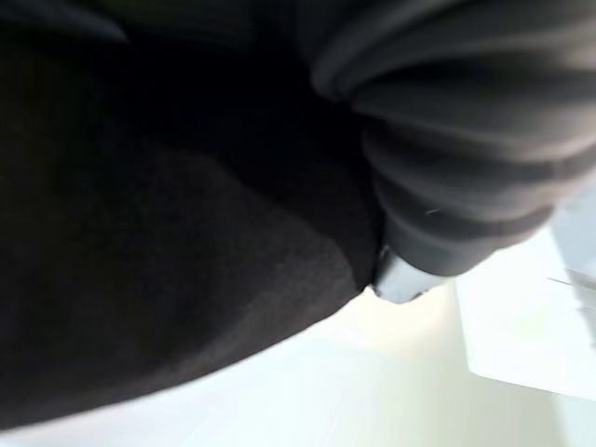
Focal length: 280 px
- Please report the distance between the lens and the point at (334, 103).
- From the lens, the point at (334, 103) is about 8.2 centimeters away.
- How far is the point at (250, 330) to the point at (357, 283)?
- The distance separating the point at (250, 330) and the point at (357, 283) is roughly 3.6 centimeters.
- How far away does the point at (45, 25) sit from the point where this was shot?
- The depth of the point at (45, 25) is 7.2 centimeters.
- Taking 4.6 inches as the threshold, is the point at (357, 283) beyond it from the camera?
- no
